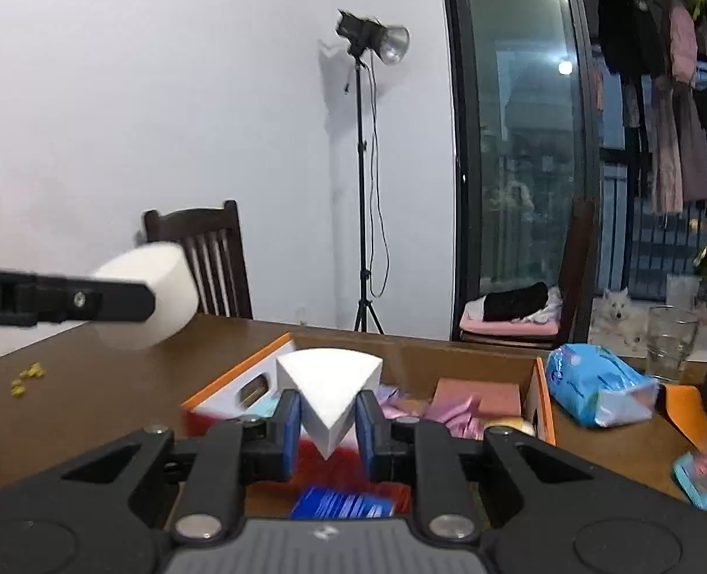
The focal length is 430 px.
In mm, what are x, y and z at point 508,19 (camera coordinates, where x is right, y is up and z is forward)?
(752, 1268, 1667)

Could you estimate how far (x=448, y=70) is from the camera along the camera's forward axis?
68.37 inches

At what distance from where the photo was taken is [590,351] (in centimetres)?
48.1

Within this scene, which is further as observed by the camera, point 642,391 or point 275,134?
point 275,134

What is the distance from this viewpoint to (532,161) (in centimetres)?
183.8

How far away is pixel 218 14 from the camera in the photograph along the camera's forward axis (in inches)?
45.12

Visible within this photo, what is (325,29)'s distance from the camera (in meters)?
1.824

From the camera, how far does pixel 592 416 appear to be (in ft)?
1.396

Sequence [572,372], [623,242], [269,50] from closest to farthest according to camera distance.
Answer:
[572,372] → [269,50] → [623,242]

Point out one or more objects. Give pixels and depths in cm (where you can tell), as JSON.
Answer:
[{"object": "glass", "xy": [671, 344]}, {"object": "blue tissue pack", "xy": [596, 394], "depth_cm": 42.5}, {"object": "white foam wedge", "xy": [330, 397]}, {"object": "lamp stand", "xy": [361, 205]}, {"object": "box", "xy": [544, 397], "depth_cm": 37.2}, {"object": "dark chair", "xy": [205, 258], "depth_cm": 117.1}]

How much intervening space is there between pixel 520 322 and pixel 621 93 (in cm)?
222.4

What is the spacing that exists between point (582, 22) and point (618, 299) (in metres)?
1.903

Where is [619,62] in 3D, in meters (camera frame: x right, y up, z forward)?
(1.599, 1.335, 1.953)

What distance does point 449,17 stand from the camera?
170.7 cm

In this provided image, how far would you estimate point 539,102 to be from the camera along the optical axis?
1747 millimetres

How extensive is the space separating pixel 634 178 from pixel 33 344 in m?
3.581

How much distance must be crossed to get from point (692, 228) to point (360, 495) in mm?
3603

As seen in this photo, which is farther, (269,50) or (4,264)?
(269,50)
